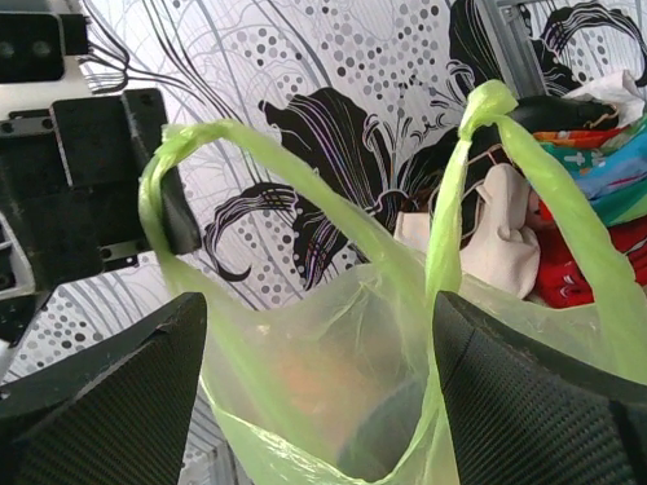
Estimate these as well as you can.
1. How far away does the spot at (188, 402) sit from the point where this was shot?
Approx. 12.8 cm
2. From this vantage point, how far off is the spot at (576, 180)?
Approx. 66.7 cm
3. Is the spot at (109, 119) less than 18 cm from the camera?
Nope
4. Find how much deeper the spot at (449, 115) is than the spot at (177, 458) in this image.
Approx. 75.5 cm
